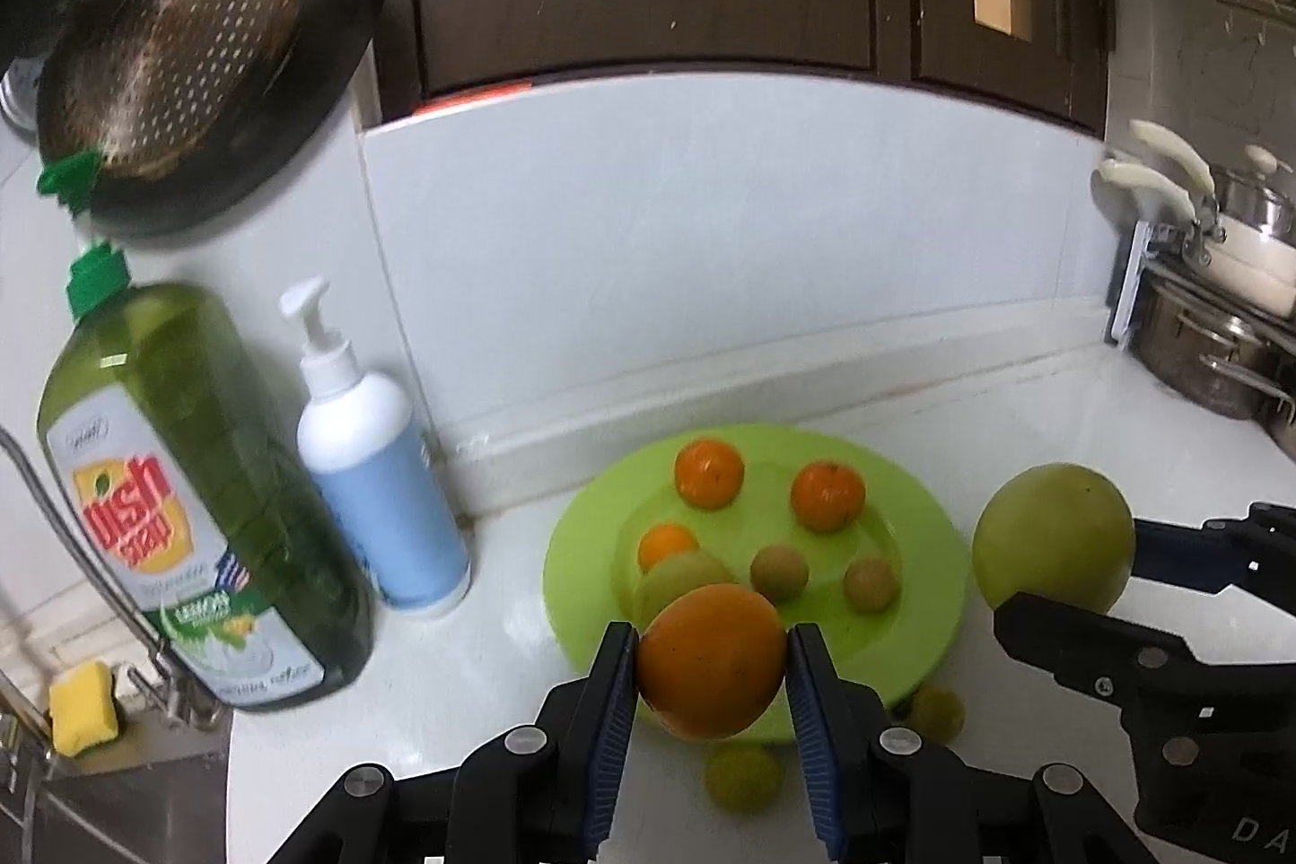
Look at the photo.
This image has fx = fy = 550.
Quick check: is the orange at x=715, y=651 too wide for fingers that open to 1.8 cm? Answer yes or no.

yes

left or right: which way does the yellow-green fruit at x=1055, y=534 go to reach the orange at x=715, y=651?

left

If the lime green plate at x=889, y=651 marks the destination, how far should the yellow-green fruit at x=1055, y=534 travel left/right, up/down and forward/back as the camera sees it? In centimeters, please.

0.3 cm left, 6.1 cm down and 11.8 cm forward

When the lime green plate at x=889, y=651 is the comparison point, does the orange at x=715, y=651 sit closer to the camera or farther from it?

closer

